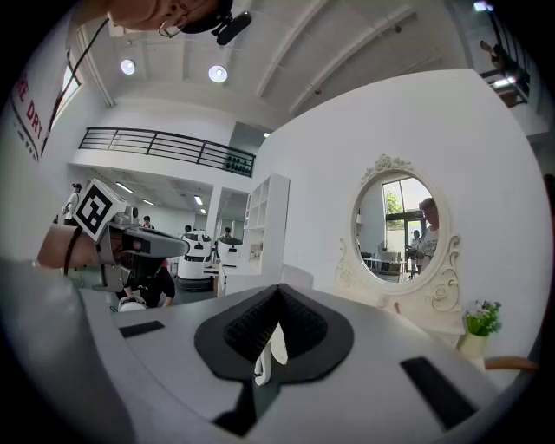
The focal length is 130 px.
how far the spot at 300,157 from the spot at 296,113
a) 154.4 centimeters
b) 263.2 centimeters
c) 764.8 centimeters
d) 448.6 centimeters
d)

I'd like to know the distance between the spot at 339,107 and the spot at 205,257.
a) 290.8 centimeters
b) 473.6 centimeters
a)

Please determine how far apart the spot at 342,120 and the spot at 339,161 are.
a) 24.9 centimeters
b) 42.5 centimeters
b)

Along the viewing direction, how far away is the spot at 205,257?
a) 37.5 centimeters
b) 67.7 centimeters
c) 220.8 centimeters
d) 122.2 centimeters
c)

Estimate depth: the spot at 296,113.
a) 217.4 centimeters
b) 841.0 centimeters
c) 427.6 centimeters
c)

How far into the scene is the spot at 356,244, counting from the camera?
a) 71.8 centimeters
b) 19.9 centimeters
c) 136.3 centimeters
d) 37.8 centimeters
a)

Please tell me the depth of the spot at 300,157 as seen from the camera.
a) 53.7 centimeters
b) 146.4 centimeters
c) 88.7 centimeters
b)

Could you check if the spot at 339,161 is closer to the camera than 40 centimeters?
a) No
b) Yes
a)

